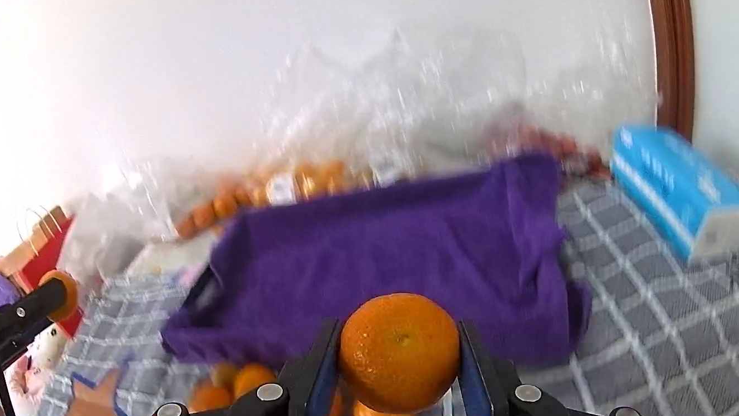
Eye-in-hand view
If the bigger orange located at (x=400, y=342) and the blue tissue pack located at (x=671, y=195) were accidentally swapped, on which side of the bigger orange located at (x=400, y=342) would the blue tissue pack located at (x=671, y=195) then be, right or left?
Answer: Left.
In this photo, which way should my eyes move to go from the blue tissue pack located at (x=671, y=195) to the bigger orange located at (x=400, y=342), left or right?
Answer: Left.
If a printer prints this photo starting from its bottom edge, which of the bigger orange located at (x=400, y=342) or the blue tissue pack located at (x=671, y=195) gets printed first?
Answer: The bigger orange.
